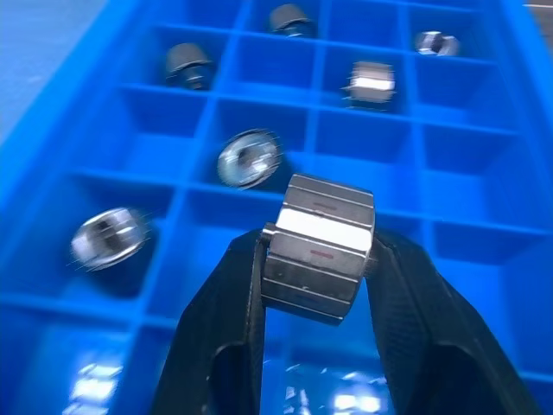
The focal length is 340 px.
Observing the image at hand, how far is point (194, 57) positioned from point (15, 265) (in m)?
0.127

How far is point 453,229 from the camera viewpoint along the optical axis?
0.441ft

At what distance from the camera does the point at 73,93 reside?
13.1cm

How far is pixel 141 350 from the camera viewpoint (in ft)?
0.359

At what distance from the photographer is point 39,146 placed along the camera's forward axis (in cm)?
11.5

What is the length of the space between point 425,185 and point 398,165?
0.090 feet

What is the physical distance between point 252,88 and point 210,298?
0.527ft

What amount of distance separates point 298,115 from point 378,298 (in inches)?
4.18

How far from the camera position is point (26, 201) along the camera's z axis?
0.358 ft

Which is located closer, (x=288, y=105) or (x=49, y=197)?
(x=49, y=197)

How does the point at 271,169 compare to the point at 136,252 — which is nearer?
the point at 136,252

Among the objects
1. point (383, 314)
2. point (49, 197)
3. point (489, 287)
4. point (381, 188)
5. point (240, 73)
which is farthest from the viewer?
point (240, 73)

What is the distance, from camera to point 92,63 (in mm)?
141

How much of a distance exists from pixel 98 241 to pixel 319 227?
90 millimetres

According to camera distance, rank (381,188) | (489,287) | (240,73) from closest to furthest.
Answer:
(489,287) < (381,188) < (240,73)

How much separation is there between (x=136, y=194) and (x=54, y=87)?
1.96 inches

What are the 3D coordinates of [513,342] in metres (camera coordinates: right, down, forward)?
(0.092, 0.052, 0.133)

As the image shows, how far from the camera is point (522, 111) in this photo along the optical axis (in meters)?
0.155

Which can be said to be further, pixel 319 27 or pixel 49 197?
pixel 319 27

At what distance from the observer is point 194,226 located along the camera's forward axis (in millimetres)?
150

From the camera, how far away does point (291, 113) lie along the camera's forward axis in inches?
6.42

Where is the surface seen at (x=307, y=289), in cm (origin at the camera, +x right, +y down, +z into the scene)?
(0.7, 1.9, 8.4)

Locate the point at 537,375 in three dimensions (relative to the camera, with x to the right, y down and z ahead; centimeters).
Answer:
(8.6, 5.5, 11.3)
